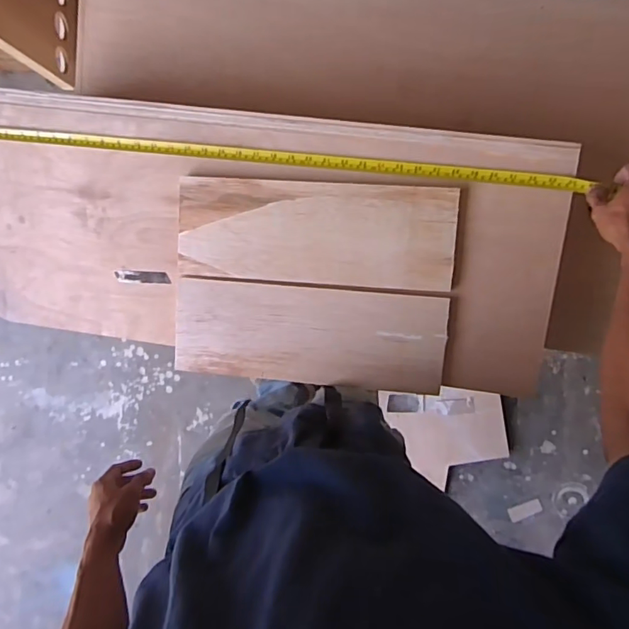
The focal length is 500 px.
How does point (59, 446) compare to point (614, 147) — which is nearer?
point (614, 147)

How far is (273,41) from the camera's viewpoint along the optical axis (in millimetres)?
841

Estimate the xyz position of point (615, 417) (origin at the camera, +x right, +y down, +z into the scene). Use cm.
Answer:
(25.7, 8.8, 42.4)

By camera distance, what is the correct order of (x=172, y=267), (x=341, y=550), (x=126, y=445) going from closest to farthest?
(x=341, y=550) < (x=172, y=267) < (x=126, y=445)

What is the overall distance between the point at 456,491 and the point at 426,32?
1.135 meters

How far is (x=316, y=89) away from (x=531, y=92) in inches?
14.09

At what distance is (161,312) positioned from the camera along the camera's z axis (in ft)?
2.433

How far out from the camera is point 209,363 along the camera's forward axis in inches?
28.75

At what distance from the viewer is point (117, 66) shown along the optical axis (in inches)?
33.38

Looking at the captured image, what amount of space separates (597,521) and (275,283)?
47.9 cm

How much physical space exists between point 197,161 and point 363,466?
48.2 centimetres

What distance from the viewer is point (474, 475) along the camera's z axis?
1.368 m

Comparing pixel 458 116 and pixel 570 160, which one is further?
pixel 458 116

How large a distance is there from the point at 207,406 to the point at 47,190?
2.775 ft

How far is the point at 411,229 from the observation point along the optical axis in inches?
26.63

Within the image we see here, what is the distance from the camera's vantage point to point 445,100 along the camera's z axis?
2.795ft

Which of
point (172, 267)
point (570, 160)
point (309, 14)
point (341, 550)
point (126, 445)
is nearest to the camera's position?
point (341, 550)

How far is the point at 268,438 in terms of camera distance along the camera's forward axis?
61.1cm

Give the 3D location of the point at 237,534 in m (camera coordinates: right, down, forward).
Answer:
(-0.069, 0.197, 0.445)

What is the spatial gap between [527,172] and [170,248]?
1.653ft

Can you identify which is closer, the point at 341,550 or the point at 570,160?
the point at 341,550

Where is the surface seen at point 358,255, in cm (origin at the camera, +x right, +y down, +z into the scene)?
(6.1, -8.2, 68.9)

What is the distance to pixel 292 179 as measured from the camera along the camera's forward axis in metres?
0.685
